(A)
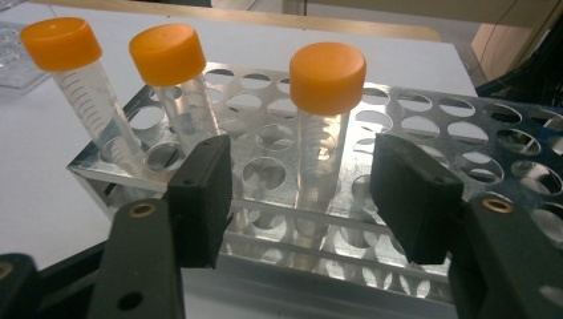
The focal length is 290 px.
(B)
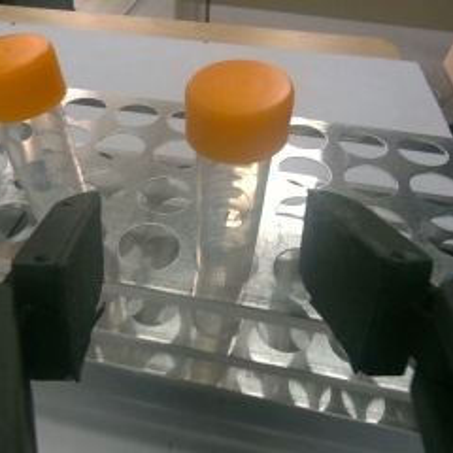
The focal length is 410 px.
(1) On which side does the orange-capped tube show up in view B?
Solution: left
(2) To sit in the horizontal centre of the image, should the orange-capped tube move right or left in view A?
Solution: right
